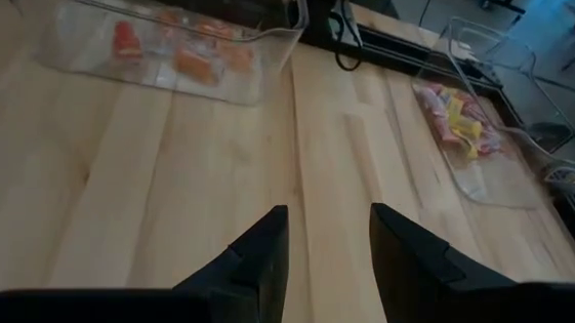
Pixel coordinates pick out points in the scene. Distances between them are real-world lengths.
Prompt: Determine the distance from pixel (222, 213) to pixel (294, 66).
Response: 24.4 centimetres

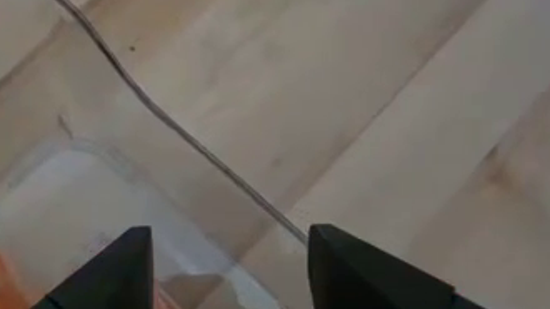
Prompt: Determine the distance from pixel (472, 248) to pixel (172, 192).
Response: 13.1 centimetres

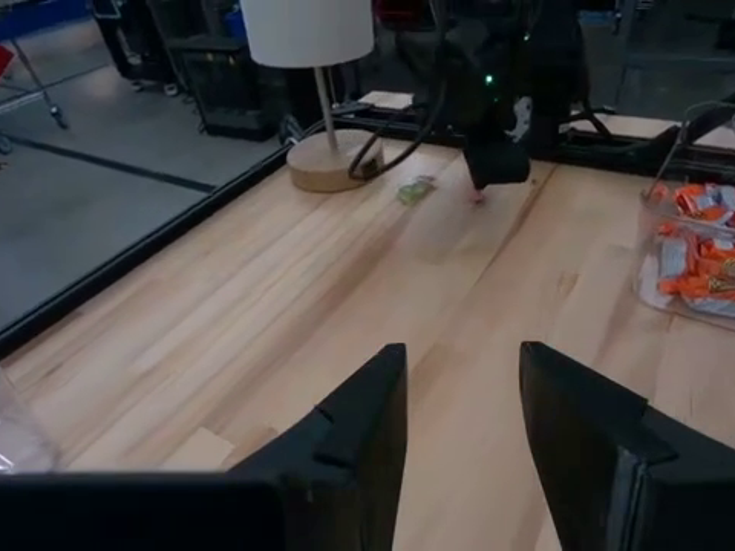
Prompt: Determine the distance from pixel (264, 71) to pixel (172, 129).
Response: 93.3 centimetres

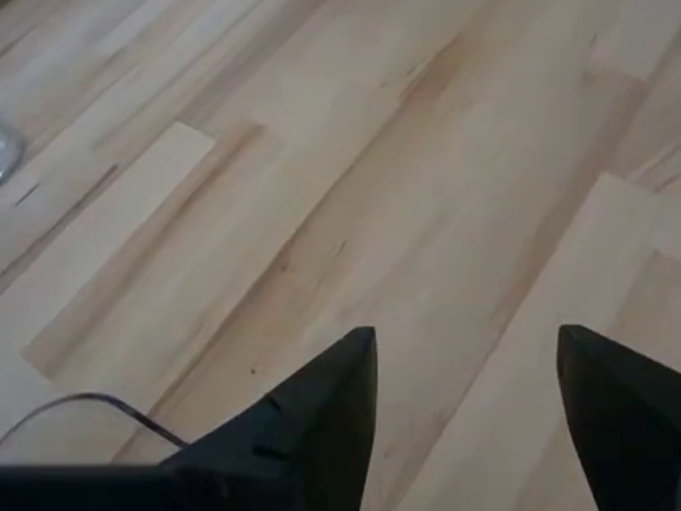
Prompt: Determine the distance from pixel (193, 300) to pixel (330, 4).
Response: 25.4 centimetres

